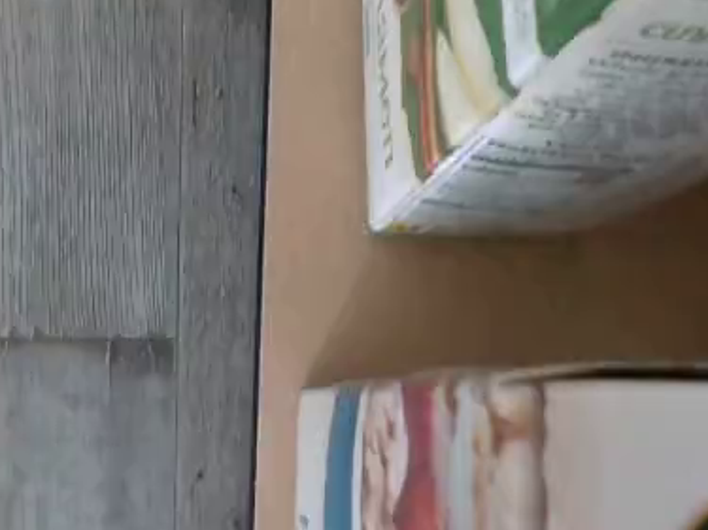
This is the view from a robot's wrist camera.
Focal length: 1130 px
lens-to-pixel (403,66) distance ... 25.4 centimeters
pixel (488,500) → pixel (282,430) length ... 19.5 centimeters
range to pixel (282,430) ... 31.8 centimeters
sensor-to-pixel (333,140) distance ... 32.9 centimeters
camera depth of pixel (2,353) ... 38.9 centimeters
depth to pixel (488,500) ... 12.7 centimeters
